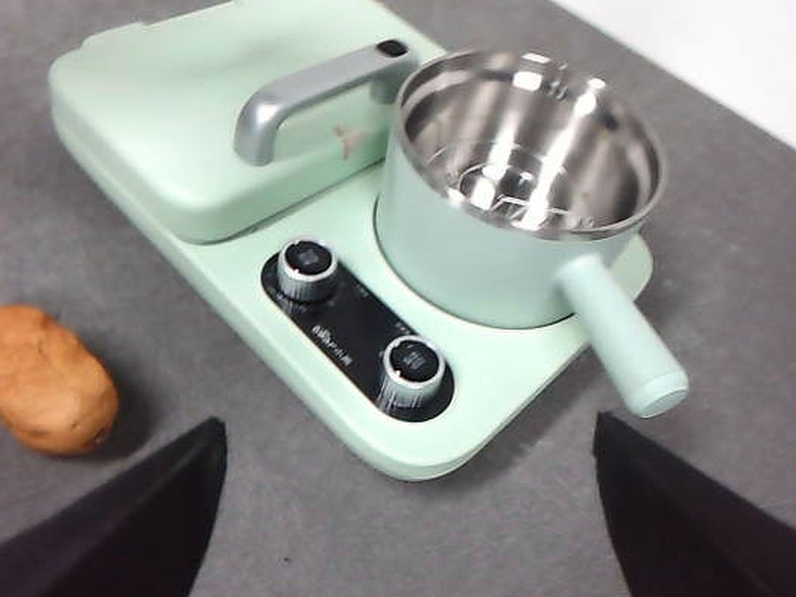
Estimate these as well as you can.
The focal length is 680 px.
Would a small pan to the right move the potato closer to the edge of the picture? yes
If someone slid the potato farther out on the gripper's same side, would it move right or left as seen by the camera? left
